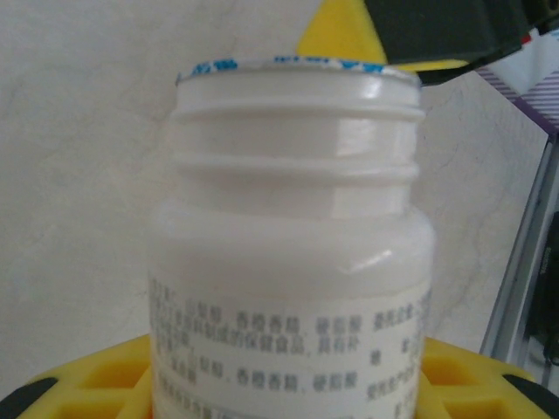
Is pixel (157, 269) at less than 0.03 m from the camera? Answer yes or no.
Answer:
no
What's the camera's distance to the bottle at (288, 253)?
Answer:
around 0.047 m
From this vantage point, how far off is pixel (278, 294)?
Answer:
around 0.047 m
